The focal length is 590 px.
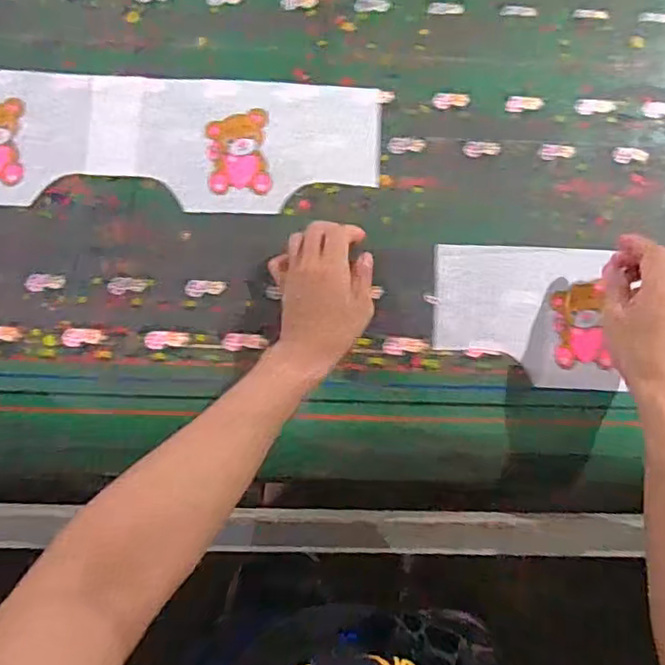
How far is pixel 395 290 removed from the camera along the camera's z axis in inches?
22.68

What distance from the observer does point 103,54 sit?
0.61 meters

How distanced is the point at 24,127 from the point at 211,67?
19.3cm

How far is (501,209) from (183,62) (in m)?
0.35

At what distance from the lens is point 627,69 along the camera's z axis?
1.929 ft

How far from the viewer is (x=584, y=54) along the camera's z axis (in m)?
0.59

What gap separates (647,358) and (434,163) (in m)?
0.28

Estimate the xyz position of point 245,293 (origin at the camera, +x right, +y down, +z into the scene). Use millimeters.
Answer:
(-83, -38, 583)

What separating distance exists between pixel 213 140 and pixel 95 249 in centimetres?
15.6

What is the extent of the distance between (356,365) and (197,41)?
368 mm

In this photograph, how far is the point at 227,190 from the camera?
0.59 metres

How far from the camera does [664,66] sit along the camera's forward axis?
58.6 centimetres

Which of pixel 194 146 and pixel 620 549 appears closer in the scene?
pixel 620 549

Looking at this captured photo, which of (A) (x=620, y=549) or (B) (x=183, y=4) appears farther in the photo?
(B) (x=183, y=4)

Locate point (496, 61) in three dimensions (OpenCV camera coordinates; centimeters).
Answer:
(17.2, -28.4, 59.7)

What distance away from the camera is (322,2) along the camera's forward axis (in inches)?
23.81

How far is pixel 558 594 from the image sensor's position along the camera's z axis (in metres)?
1.14

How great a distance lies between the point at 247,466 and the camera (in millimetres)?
472

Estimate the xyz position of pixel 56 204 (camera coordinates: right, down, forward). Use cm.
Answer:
(-26.7, -12.5, 59.5)

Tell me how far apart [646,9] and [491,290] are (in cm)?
35.1
